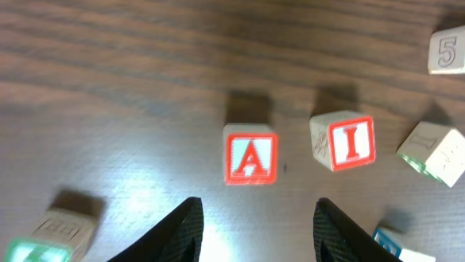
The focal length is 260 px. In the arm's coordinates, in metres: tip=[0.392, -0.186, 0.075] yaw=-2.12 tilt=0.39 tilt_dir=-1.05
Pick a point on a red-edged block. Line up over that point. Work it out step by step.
Red-edged block: pixel (251, 146)
Where the gripper would land: (236, 167)
Offset right in the picture ≈ 0.008 m
Offset up in the picture ≈ 0.012 m
Picture right, in the arm's axes = (cos(yaw), sin(yaw)) = (cos(-2.12), sin(-2.12)) = (-0.522, -0.853)
Picture up, in the arm's axes = (-sin(yaw), cos(yaw)) = (0.853, -0.522)
Move = offset right * picture right + offset up * picture up = 0.008 * (-0.522, -0.853) + 0.012 * (0.853, -0.522) = (0.006, -0.013) m
Goal = tip + move = (0.392, -0.186) + (0.006, -0.013) = (0.398, -0.199) m
Distance to move = sqrt(0.006^2 + (-0.013)^2) = 0.014 m
Lined up to begin with (within 0.02 m)? 0.014 < 0.02, so yes
